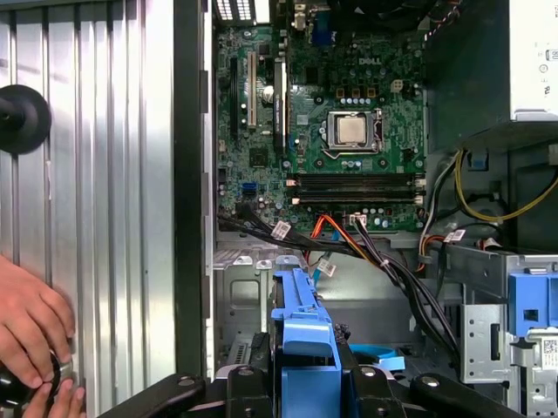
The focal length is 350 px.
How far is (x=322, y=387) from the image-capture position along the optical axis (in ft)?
0.373

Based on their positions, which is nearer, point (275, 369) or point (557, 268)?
point (275, 369)

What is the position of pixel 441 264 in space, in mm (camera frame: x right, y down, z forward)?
(162, 51, 341)

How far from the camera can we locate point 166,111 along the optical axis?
16.54 inches

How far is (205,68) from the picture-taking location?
25.3cm

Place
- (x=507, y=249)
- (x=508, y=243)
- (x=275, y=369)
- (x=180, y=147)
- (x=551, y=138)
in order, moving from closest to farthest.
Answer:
(x=275, y=369)
(x=180, y=147)
(x=551, y=138)
(x=507, y=249)
(x=508, y=243)

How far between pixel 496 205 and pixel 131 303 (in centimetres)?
46.1

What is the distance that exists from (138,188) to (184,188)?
0.664 ft

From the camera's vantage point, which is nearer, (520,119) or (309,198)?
(520,119)

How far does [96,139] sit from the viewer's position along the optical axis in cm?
42.1

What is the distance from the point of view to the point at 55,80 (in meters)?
0.421

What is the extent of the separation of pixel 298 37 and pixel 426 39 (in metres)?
0.152

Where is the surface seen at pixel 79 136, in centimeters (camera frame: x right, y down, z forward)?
(-24.6, -9.5, 42.1)

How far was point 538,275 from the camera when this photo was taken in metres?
0.254

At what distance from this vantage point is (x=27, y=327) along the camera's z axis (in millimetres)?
369

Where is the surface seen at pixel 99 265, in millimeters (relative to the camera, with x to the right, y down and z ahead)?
(-220, 64, 421)

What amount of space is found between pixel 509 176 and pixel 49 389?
59.5cm

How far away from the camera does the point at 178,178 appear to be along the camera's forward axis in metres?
0.248

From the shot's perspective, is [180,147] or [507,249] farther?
[507,249]

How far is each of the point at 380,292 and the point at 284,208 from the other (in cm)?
15.8

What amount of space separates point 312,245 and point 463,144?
7.62 inches

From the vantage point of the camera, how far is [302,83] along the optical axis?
405 millimetres

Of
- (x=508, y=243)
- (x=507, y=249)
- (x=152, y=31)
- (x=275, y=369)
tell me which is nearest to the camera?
(x=275, y=369)
